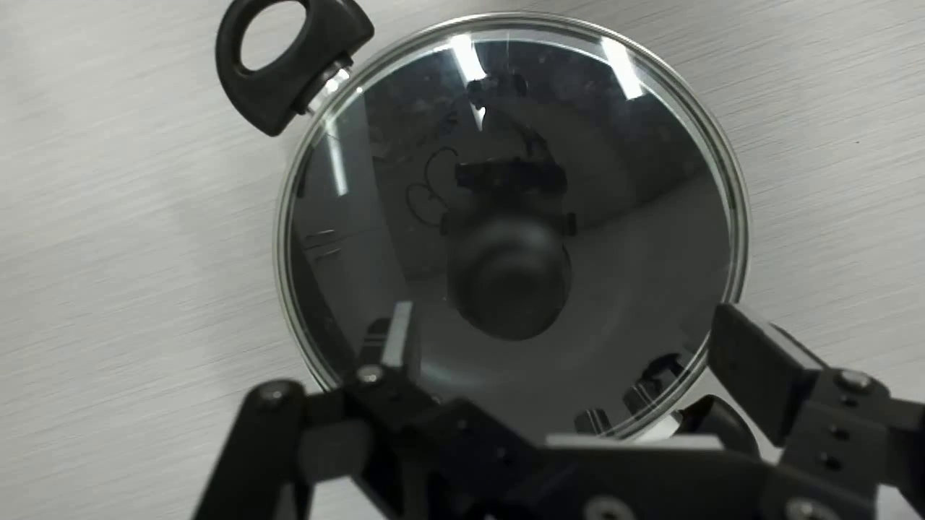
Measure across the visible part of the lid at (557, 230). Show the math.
True span ~ 24.1 cm
Opposite edges: (292, 165), (743, 276)
Apparent span = sqrt((743 - 292)**2 + (276 - 165)**2) = 464 px
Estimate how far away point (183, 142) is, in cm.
38.4
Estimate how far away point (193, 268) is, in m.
0.402
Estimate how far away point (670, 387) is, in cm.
30.0
